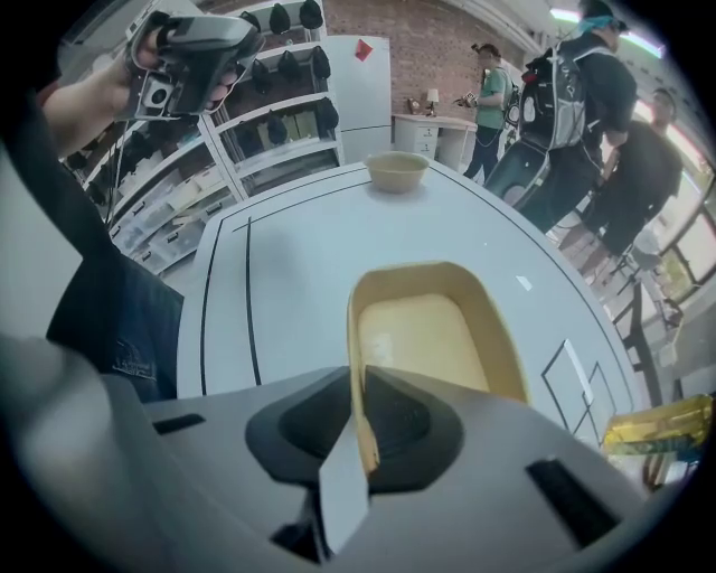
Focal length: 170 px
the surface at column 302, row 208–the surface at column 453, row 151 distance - 274.1 centimeters.
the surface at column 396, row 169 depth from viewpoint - 30.7 centimeters.
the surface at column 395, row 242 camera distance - 21.8 centimeters.
